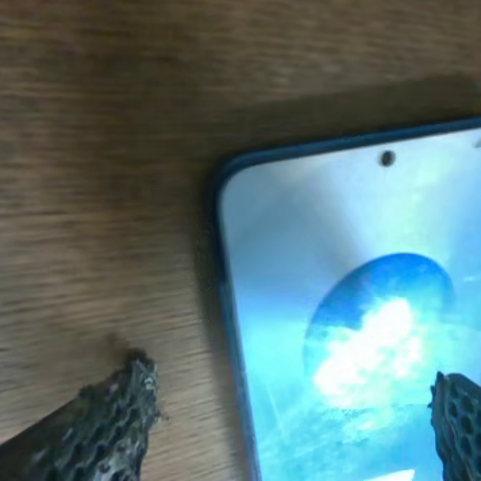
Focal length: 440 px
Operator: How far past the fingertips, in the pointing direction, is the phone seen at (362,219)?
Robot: 13 millimeters
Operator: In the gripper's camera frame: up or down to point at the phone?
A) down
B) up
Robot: B
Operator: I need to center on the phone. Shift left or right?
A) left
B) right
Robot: B
